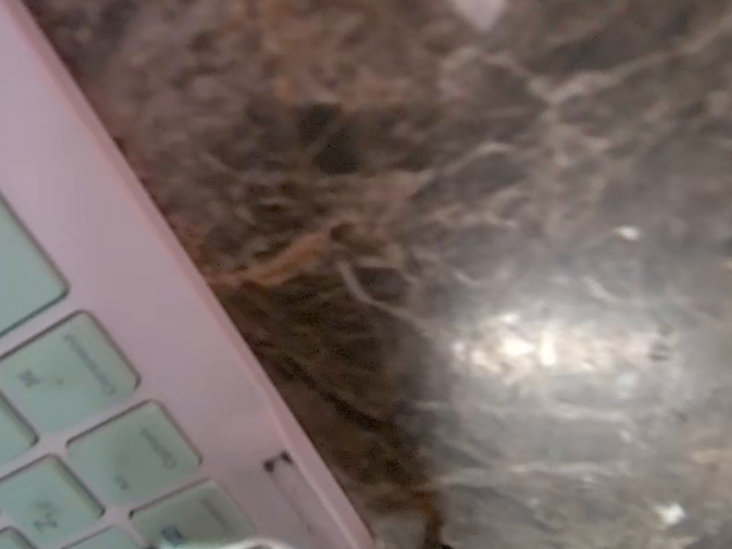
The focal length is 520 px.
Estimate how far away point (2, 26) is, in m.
0.063
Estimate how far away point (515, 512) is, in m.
0.093
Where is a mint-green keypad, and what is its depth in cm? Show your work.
Position in the image: (66, 375)
Endpoints: (41, 334), (90, 416)
Size in pixels = sqrt((90 - 41)^2 + (416 - 334)^2) = 96 px
Actual size: about 1.5 cm
Distance = focal length * actual size / size in pixels = 520 * 1.5 / 96 = 8.1 cm
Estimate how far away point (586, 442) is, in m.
0.086
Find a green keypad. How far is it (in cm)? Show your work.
Position in the image: (39, 495)
Endpoints: (18, 471), (75, 534)
Size in pixels = sqrt((75 - 18)^2 + (534 - 471)^2) = 85 px
Actual size: about 1.5 cm
Distance = focal length * actual size / size in pixels = 520 * 1.5 / 85 = 9.2 cm
